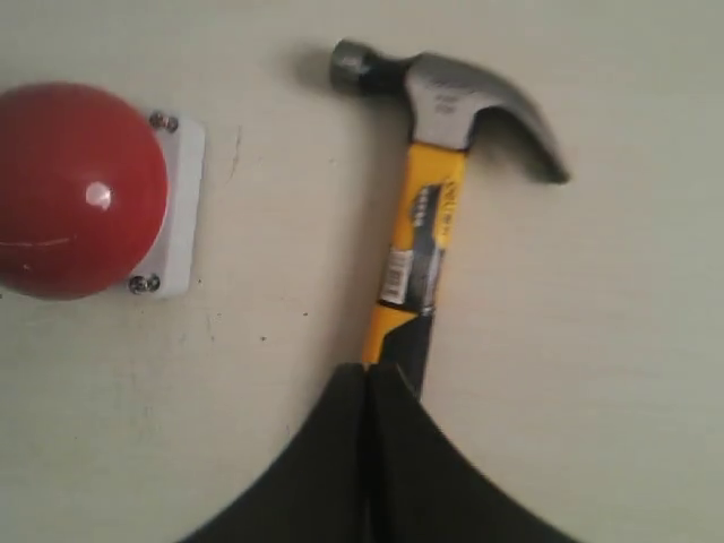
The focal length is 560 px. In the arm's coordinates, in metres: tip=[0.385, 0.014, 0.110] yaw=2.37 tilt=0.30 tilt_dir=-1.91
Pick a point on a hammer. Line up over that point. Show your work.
Hammer: at (446, 93)
Going straight down, the gripper lands at: (394, 310)
Offset right in the image ≈ 0.019 m
Offset up in the image ≈ 0.090 m
Image right, in the arm's axes = (cos(yaw), sin(yaw)) = (cos(2.37), sin(2.37)) = (-0.717, 0.697)
Image up, in the arm's axes = (-sin(yaw), cos(yaw)) = (-0.697, -0.717)
Move = offset right × image right + offset up × image up = 0.019 × (-0.717, 0.697) + 0.090 × (-0.697, -0.717) = (-0.076, -0.051) m
Target = tip + move = (0.385, 0.014) + (-0.076, -0.051) = (0.309, -0.037) m
Length of the move = √((-0.076)² + (-0.051)²) = 0.092 m
Already lined up (within 0.02 m)? 0.092 ≥ 0.02, so no
